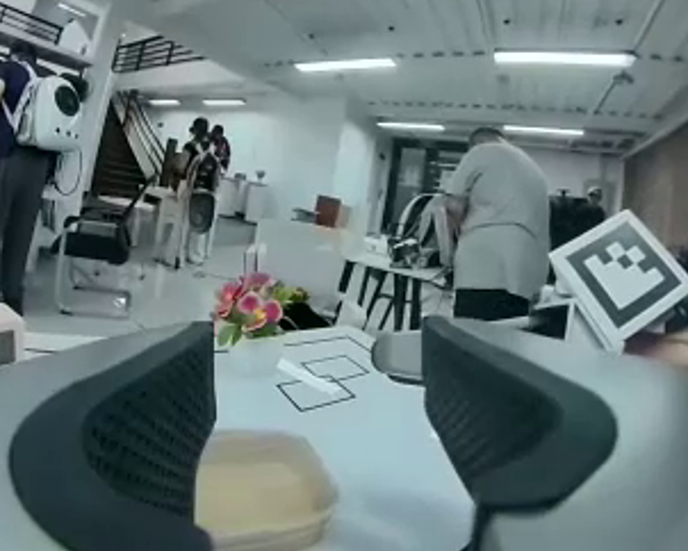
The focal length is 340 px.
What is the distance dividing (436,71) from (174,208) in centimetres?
349.4

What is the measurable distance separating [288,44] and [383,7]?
4.809 ft

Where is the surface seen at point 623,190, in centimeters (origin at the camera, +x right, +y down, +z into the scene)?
(407.3, -95.9, 417.3)

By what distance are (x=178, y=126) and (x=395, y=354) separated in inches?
211.53

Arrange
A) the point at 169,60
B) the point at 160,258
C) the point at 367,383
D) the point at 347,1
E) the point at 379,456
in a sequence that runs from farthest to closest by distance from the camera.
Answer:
the point at 169,60 → the point at 160,258 → the point at 347,1 → the point at 367,383 → the point at 379,456

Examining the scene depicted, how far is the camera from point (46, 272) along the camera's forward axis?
7.179 feet

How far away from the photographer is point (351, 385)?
543mm

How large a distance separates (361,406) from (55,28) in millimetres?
9048

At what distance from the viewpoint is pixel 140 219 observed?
11.433 ft

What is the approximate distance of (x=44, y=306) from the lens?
1778 mm

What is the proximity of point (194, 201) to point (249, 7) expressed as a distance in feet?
6.943

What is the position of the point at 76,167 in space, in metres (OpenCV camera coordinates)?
(-2.548, -0.866, 2.615)

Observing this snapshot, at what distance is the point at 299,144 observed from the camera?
4253 mm

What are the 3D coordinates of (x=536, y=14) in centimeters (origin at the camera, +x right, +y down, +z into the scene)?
(174.5, -210.9, 217.0)

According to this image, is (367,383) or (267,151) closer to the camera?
(367,383)

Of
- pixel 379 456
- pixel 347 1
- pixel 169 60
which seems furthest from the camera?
pixel 169 60

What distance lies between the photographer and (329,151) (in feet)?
13.648

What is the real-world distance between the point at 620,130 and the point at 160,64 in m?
6.869

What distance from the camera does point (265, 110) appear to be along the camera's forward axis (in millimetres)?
4273

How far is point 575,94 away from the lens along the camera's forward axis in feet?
11.695

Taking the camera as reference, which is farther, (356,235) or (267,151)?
(267,151)

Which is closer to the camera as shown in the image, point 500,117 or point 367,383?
point 367,383

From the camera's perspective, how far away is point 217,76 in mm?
3889
